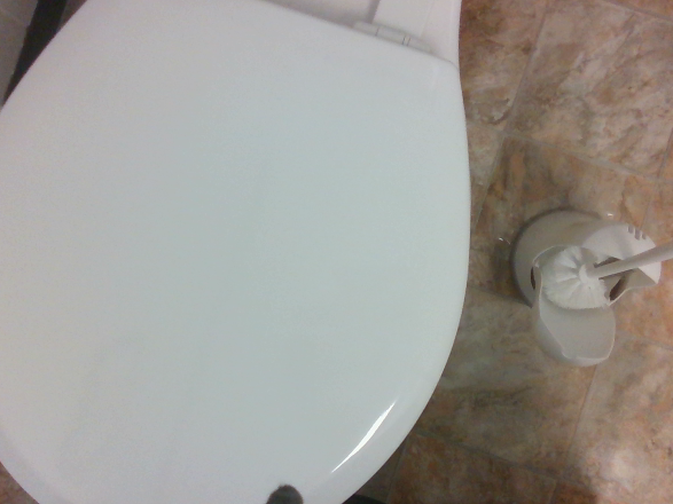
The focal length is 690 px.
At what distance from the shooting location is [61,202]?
476 mm

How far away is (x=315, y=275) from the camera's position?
1.521ft

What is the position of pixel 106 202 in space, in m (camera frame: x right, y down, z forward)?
(-0.157, -0.034, 0.473)

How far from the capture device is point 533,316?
35.81 inches

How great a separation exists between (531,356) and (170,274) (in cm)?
64.8

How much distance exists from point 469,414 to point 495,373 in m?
0.07

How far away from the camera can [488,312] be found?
3.201 ft

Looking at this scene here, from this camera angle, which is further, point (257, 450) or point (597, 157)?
point (597, 157)

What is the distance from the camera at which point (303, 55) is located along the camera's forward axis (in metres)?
0.48

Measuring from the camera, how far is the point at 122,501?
460 mm

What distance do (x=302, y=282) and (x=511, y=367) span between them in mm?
594

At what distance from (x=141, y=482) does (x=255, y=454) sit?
0.08 metres

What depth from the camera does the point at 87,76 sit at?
1.584 ft

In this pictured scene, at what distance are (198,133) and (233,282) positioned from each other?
0.10m

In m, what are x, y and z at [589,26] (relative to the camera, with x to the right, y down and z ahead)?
(0.354, -0.315, 0.984)

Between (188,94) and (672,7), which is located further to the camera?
(672,7)

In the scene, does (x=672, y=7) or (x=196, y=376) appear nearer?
(x=196, y=376)

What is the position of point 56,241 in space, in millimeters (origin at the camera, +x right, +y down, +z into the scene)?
(-190, -7, 475)

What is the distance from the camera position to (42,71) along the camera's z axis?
49.1 centimetres

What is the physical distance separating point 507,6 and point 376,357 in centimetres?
70.7

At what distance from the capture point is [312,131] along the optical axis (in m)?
0.47
